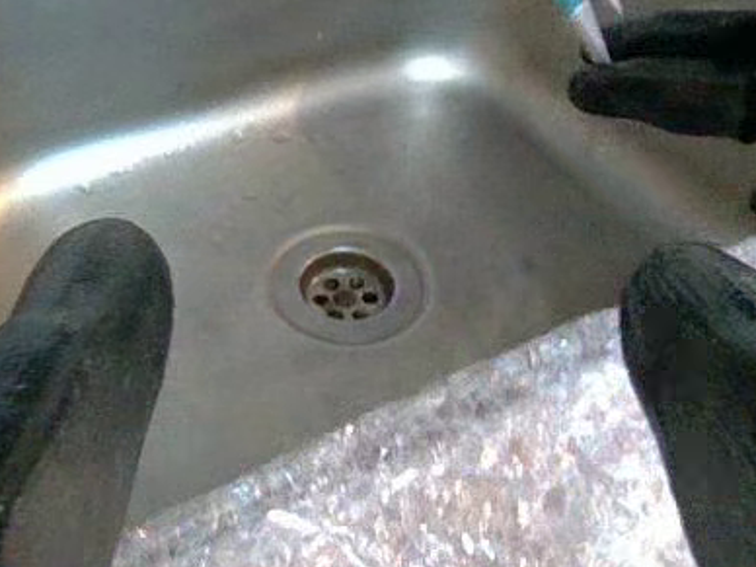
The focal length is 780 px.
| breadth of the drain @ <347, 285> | 8.2cm. |
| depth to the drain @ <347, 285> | 42.8cm. |
